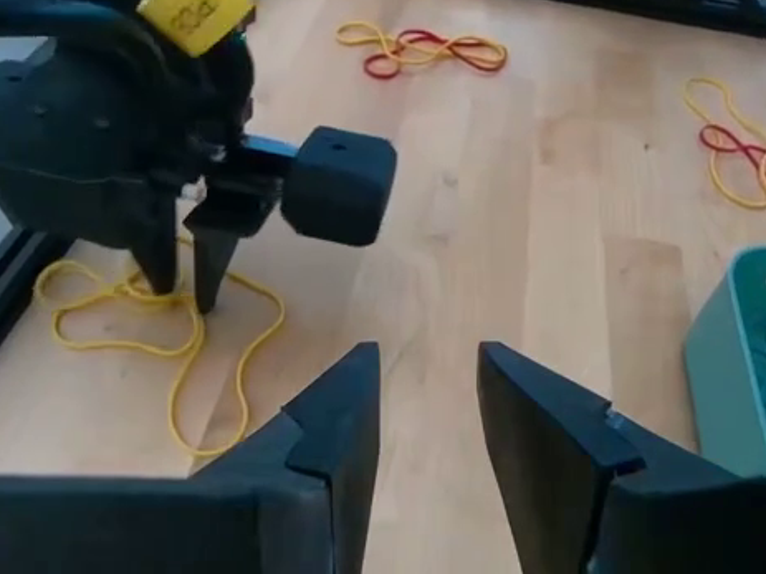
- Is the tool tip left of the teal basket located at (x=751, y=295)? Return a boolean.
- true
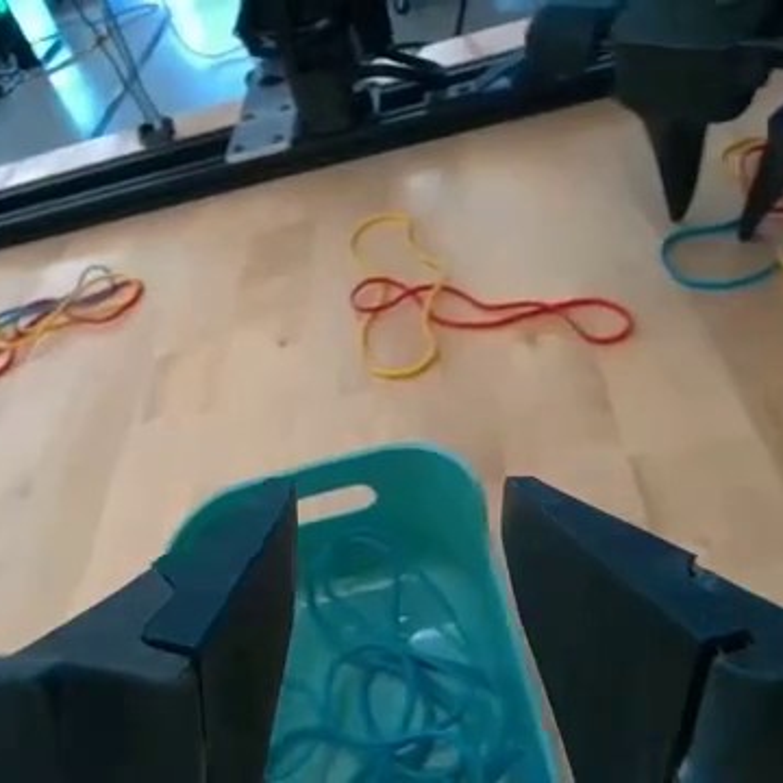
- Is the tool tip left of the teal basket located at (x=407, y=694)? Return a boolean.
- true
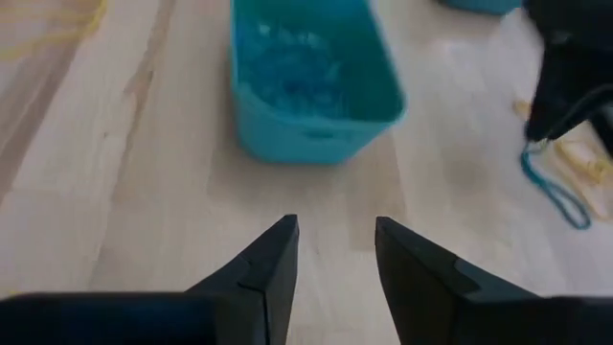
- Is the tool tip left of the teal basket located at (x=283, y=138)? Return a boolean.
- false
